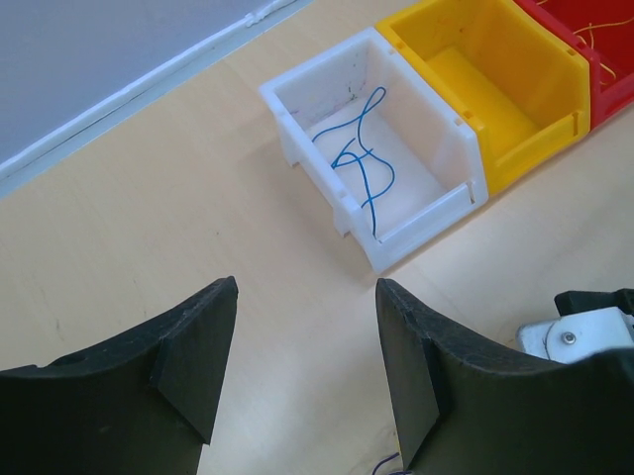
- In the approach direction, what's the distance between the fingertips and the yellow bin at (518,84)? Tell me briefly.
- The approach depth from the fingertips to the yellow bin at (518,84) is about 27.0 centimeters.
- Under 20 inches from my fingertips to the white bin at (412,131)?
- yes
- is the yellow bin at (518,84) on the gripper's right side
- yes
